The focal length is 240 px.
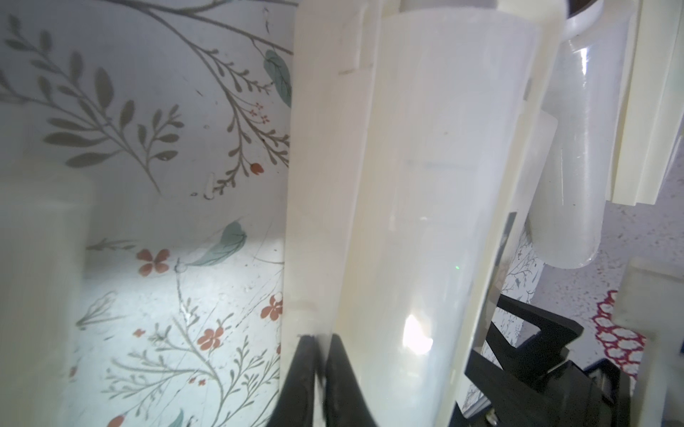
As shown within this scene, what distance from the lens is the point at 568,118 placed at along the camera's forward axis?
20.3 cm

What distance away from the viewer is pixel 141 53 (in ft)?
0.275

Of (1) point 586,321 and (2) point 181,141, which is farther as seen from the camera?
(1) point 586,321

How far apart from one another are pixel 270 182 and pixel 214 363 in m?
0.097

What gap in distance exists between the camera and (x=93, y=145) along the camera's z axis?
0.271ft

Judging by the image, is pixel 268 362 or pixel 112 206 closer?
pixel 112 206

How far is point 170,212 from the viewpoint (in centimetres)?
10.0

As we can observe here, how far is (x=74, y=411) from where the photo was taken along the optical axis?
10.0 centimetres

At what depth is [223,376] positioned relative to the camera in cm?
13.5

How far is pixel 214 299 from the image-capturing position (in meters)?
0.120

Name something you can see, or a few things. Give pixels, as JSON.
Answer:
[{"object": "roll", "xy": [426, 221]}]

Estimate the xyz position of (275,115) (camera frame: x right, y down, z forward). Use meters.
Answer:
(-0.024, -0.043, 0.114)

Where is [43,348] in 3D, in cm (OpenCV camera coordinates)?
(-10.5, 4.8, 8.9)

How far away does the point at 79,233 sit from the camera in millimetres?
86

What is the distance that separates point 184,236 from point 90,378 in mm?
67

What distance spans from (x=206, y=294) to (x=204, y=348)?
30 millimetres

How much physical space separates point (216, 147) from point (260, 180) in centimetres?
2.4

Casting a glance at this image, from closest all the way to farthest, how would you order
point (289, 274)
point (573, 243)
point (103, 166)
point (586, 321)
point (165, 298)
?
point (103, 166) → point (165, 298) → point (289, 274) → point (573, 243) → point (586, 321)
